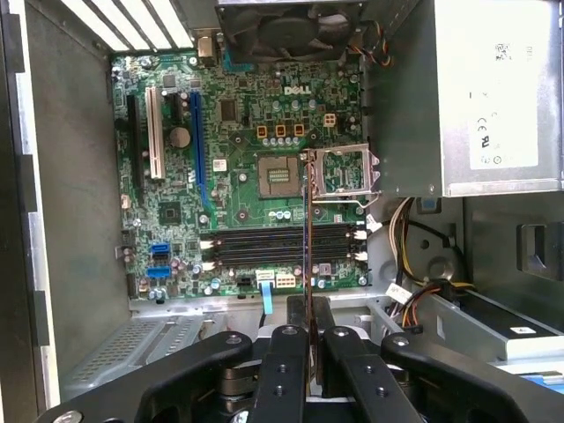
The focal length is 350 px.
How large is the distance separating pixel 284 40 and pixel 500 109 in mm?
154

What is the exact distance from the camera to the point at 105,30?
11.54 inches

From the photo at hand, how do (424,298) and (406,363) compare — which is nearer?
(406,363)

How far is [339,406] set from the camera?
84mm

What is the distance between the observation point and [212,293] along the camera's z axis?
355mm

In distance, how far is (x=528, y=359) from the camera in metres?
0.22

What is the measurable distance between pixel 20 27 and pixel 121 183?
0.17 m

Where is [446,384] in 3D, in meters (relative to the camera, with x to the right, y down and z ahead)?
(0.044, 0.046, 0.093)

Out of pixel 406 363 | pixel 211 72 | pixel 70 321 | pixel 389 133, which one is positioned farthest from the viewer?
pixel 211 72

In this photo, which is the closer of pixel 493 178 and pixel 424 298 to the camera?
pixel 493 178

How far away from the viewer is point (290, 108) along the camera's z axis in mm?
347

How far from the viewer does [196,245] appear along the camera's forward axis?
35.1 centimetres

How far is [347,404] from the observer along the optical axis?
3.32 inches

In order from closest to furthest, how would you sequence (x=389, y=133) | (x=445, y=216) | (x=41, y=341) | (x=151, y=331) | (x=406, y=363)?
1. (x=406, y=363)
2. (x=41, y=341)
3. (x=389, y=133)
4. (x=151, y=331)
5. (x=445, y=216)

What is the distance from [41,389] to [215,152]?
23.3 centimetres

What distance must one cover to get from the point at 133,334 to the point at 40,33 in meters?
0.25

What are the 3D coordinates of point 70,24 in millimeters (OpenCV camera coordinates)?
(-168, -152, 272)

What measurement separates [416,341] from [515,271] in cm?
22.1

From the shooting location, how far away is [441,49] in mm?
208

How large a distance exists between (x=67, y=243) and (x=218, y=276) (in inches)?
5.56

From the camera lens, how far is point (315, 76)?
346 millimetres

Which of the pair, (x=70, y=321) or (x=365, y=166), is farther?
(x=365, y=166)

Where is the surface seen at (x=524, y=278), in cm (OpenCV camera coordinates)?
(18.7, 4.8, 26.6)
